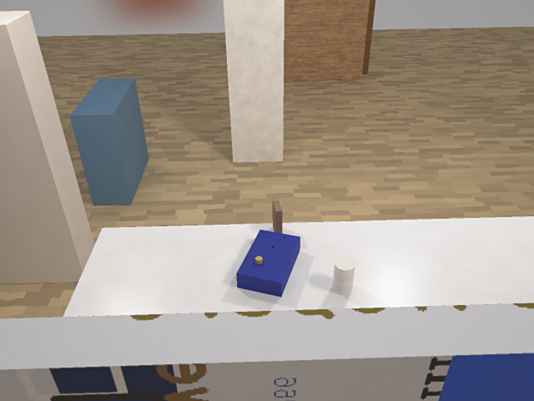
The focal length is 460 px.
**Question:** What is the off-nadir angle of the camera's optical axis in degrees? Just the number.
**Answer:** 56

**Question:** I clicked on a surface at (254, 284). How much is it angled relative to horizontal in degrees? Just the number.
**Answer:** 90

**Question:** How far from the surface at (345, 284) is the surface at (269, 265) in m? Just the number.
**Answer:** 0.14

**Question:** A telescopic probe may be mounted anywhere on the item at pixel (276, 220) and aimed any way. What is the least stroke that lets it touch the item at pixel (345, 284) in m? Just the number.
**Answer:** 0.17

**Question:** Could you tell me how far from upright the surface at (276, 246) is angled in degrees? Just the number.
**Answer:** 89

